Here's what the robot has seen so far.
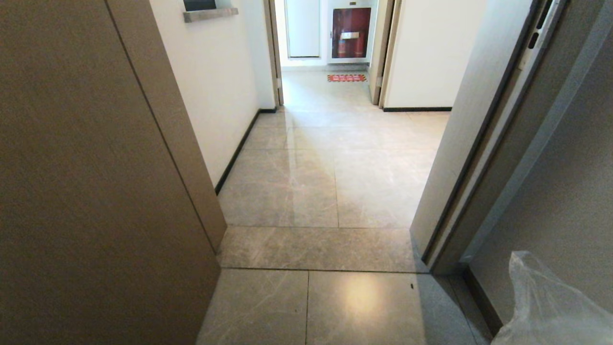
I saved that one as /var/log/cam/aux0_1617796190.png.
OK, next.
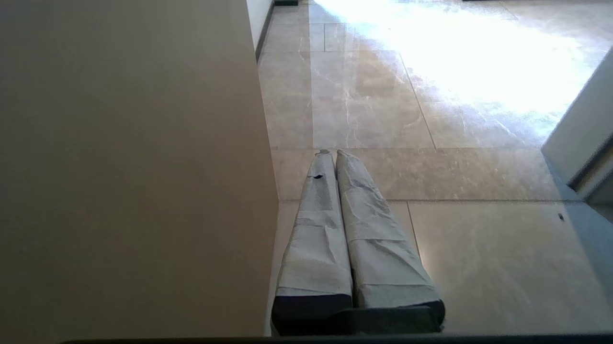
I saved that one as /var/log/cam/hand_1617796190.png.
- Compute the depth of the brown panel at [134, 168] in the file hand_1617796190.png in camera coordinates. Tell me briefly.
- 23.7 centimeters from the camera.
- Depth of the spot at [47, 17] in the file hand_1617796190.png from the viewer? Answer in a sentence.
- The spot at [47, 17] in the file hand_1617796190.png sits about 16.2 centimeters away.
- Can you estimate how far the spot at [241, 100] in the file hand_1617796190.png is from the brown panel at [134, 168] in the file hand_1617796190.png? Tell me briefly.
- Roughly 35.1 centimeters.
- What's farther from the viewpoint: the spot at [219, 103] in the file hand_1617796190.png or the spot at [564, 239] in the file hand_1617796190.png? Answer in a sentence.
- The more distant is the spot at [564, 239] in the file hand_1617796190.png.
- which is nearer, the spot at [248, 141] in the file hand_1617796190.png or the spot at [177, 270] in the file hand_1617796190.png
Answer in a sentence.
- The spot at [177, 270] in the file hand_1617796190.png is closer.
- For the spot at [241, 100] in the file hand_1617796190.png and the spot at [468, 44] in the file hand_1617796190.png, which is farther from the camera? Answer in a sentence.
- My answer is the spot at [468, 44] in the file hand_1617796190.png.
